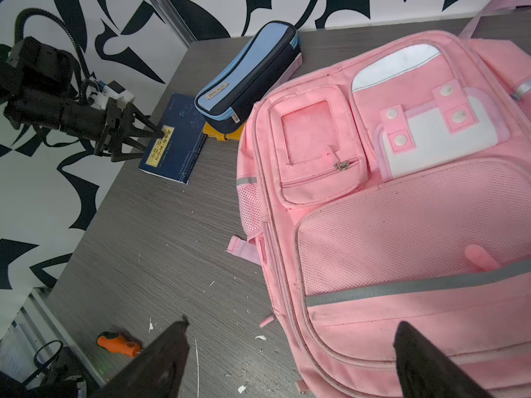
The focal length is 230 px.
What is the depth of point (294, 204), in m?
0.27
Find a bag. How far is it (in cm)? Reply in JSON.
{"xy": [262, 67], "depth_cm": 40.1}
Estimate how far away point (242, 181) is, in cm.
31.4
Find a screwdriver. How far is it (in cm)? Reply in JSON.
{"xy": [109, 340], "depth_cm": 36.6}
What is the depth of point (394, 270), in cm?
20.5
